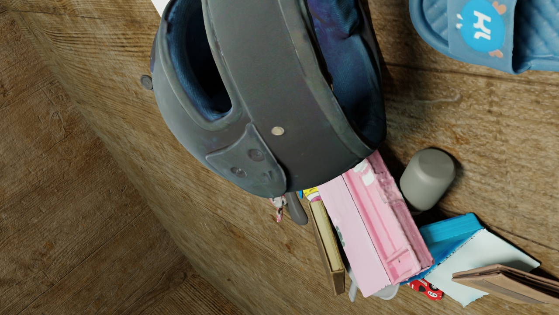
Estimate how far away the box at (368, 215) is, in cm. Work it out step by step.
Opposite edges: (345, 171), (401, 282)
Real size ≈ 19.3 cm
Apparent size = √((401 − 345)² + (282 − 171)²) = 124 px
Focal length ≈ 400 px
Depth = focal length × real size / apparent size = 400 × 19.3 / 124 = 62.3 cm
